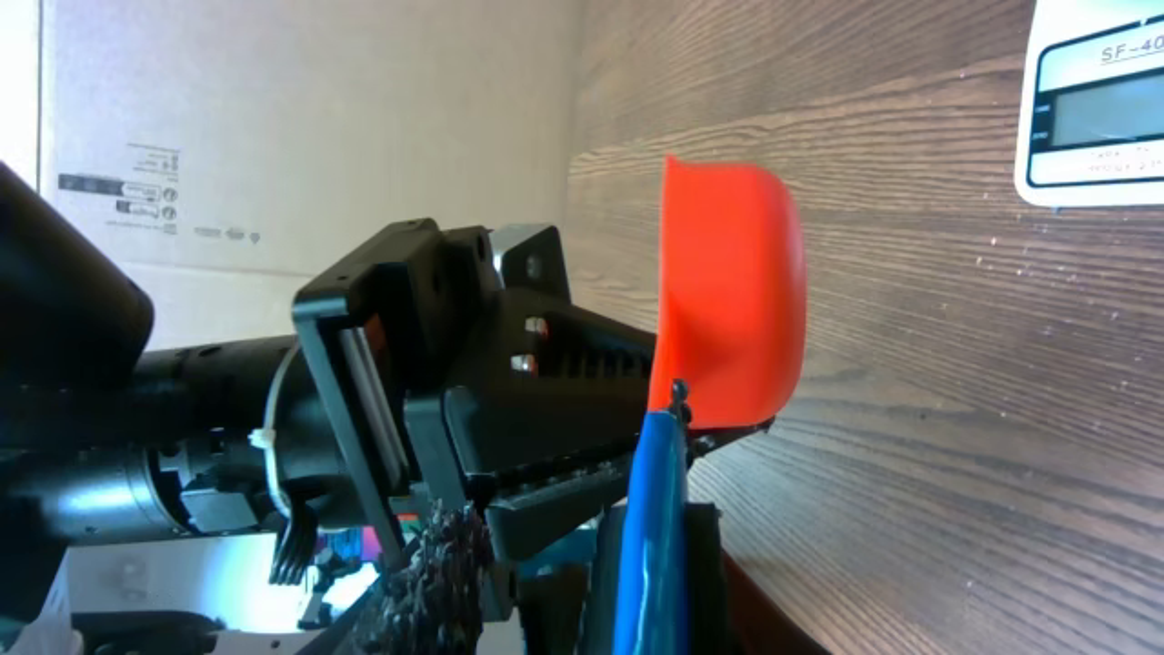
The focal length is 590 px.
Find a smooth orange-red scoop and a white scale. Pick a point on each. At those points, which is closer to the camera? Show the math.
Smooth orange-red scoop: at (733, 292), depth ≈ 11.7 cm
White scale: at (1088, 157), depth ≈ 22.6 cm
Compare the depths: 11.7 < 22.6
Closer to the camera: smooth orange-red scoop
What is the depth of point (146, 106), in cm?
71.3
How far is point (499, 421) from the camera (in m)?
0.131
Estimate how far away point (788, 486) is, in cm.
40.1
